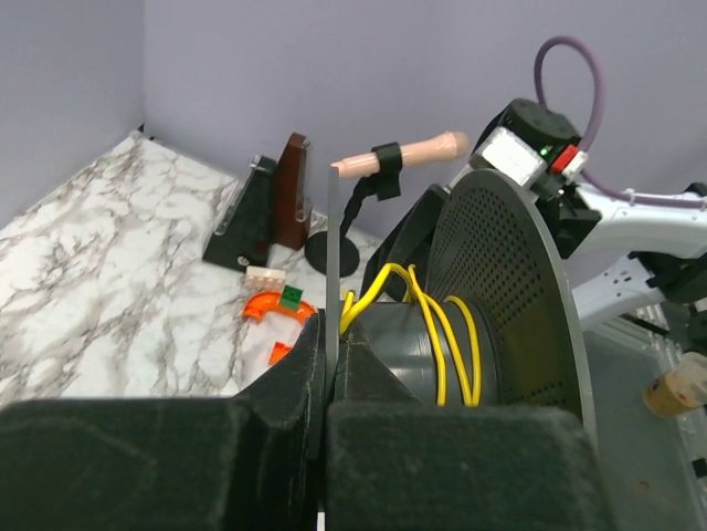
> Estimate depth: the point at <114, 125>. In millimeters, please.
820 millimeters
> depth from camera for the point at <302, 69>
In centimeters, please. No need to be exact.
76 centimeters
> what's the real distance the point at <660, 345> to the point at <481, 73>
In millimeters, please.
859 millimeters
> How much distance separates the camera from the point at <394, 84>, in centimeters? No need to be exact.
74 centimeters
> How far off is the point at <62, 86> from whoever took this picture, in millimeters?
652 millimeters
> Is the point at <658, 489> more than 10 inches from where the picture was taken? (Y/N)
Y
